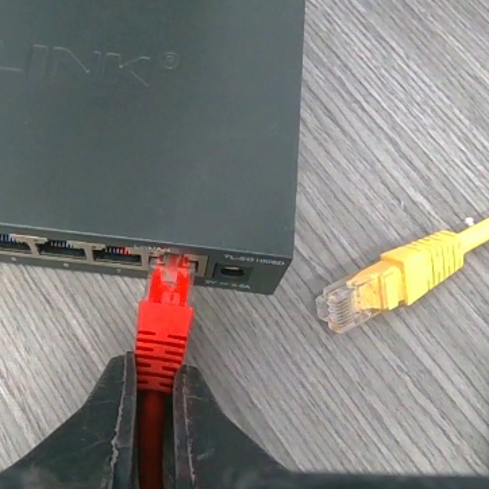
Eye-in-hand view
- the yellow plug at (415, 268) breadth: 1.4 centimeters.
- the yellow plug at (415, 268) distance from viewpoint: 15.2 centimeters.
